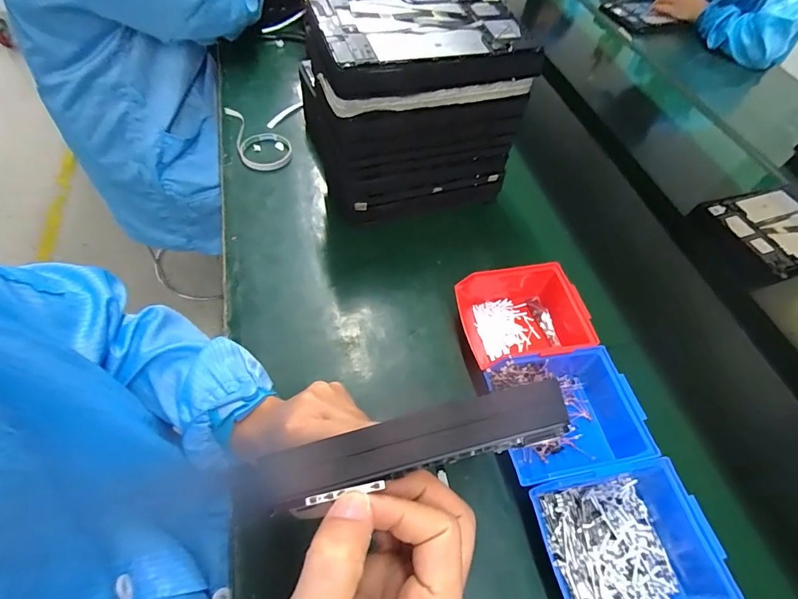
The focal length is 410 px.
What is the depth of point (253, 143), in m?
0.686
